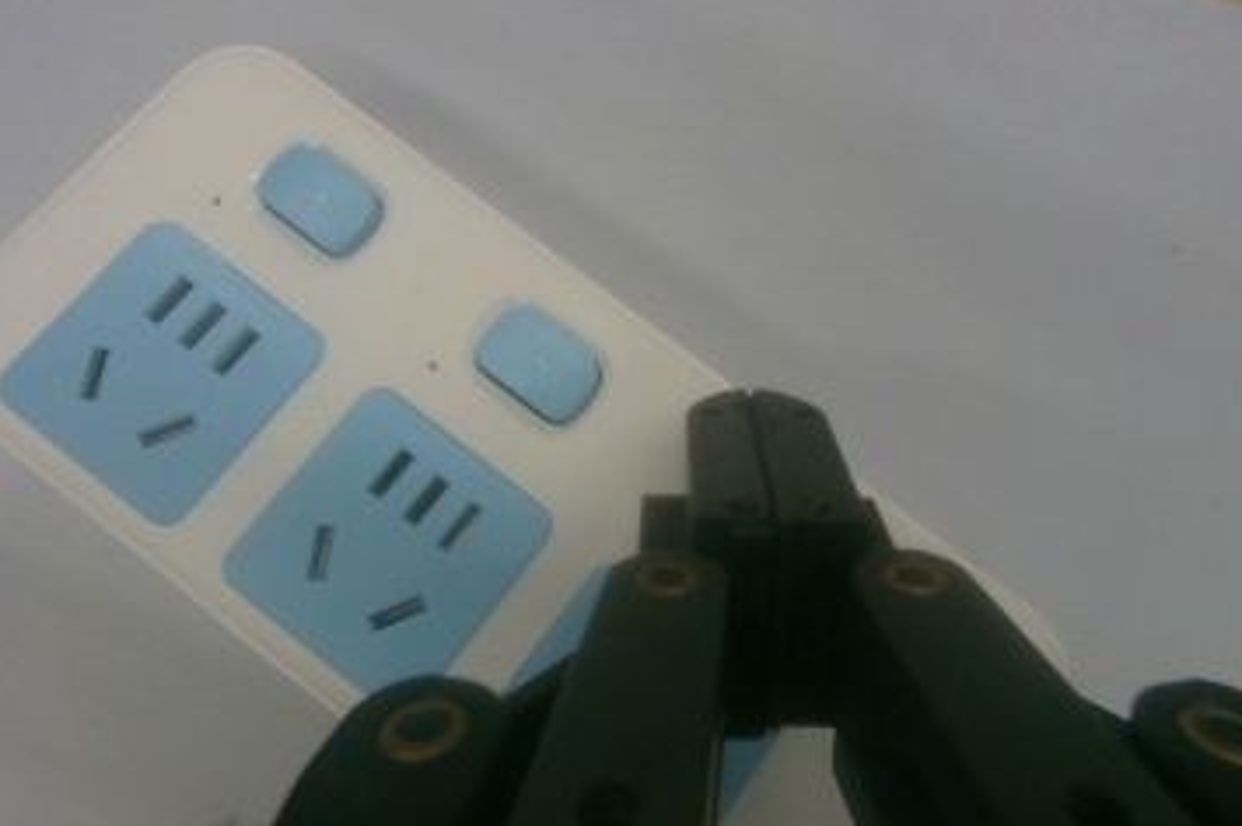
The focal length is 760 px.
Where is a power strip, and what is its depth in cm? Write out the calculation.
Position in the image: (313, 379)
Endpoints: (74, 178), (580, 587)
Size in the image = √((580 - 74)² + (587 - 178)²) = 651 px
Real size ≈ 9.8 cm
Distance from the camera = focal length × real size / size in the image = 760 × 9.8 / 651 = 11.4 cm
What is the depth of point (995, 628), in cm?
6.5
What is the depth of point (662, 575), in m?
0.07
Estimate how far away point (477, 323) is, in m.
0.11
